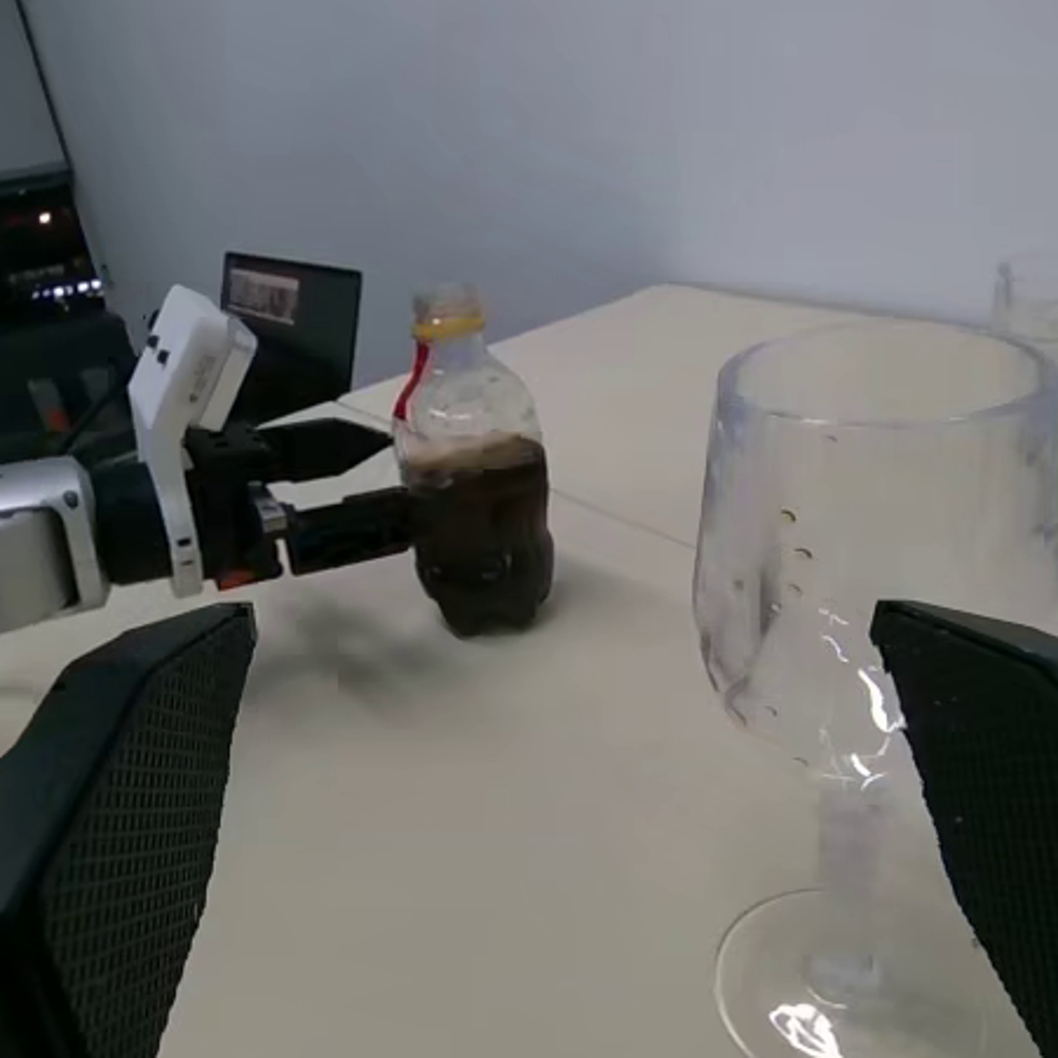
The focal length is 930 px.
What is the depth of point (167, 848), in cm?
7.5
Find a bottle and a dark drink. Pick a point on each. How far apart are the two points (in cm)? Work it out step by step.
Bottle: at (470, 449), depth: about 37.7 cm
Dark drink: at (486, 554), depth: about 39.6 cm
Offset across the image: about 4.3 cm
Depth offset = 39.6 - 37.7 = 1.9 cm
Straight-line distance = sqrt(offset across the image^2 + depth offset^2) = sqrt(4.3^2 + 1.9^2) = 4.7 cm
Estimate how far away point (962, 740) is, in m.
0.086
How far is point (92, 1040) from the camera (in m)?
0.062
